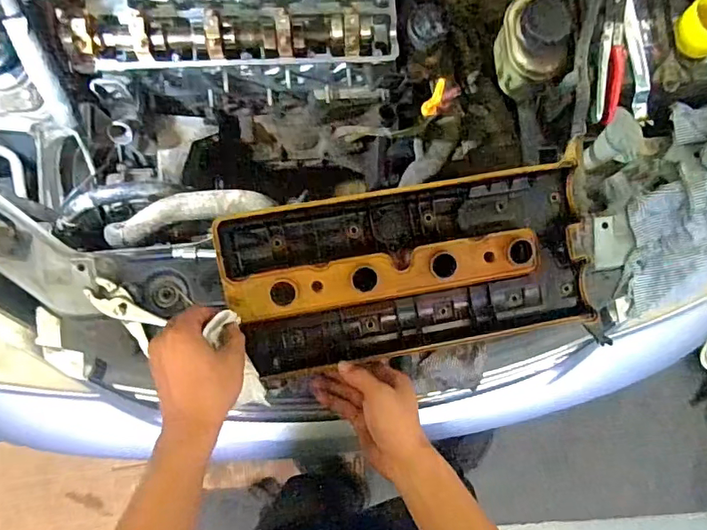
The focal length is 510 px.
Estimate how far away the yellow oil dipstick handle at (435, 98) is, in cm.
69.9
